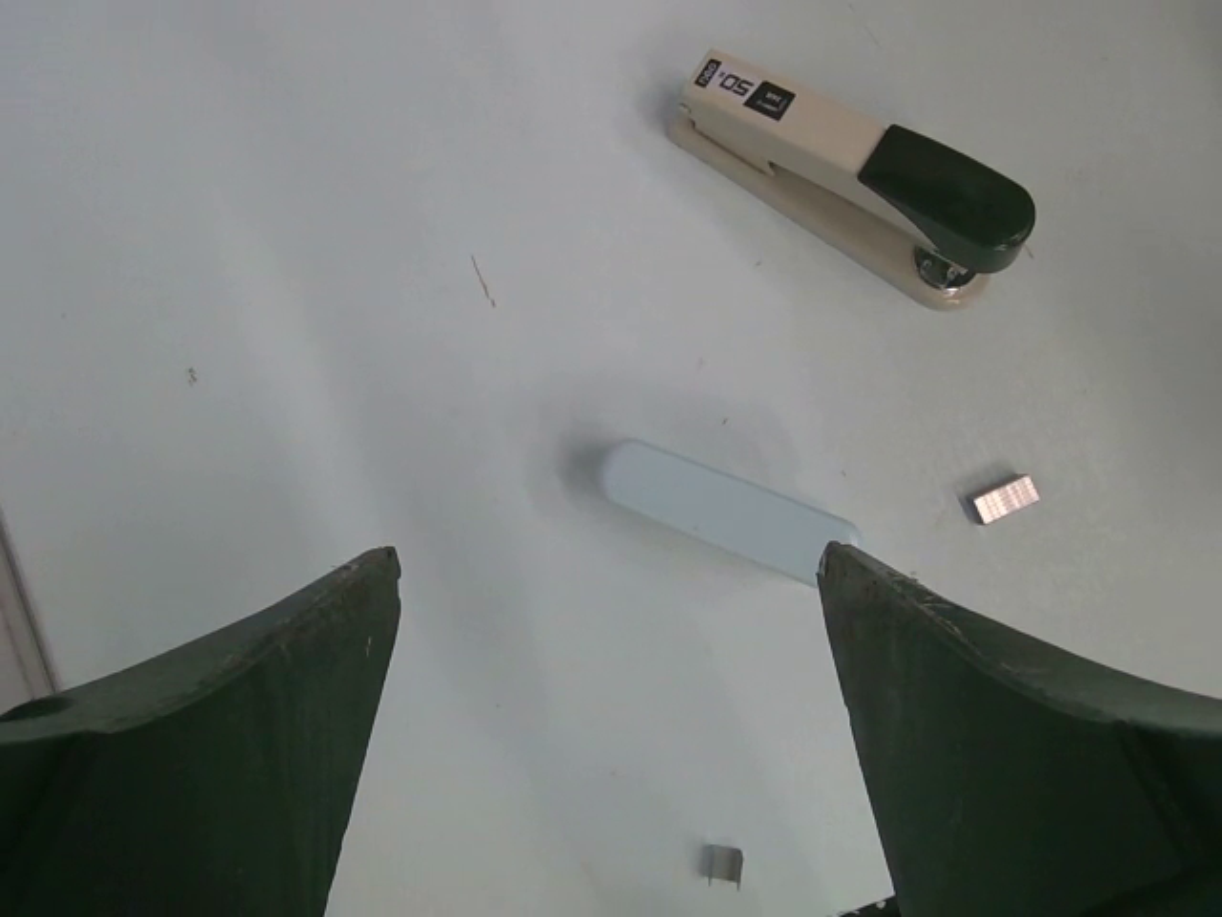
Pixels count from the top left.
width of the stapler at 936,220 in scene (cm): 5.3
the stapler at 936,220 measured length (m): 0.144
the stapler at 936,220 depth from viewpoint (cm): 26.8
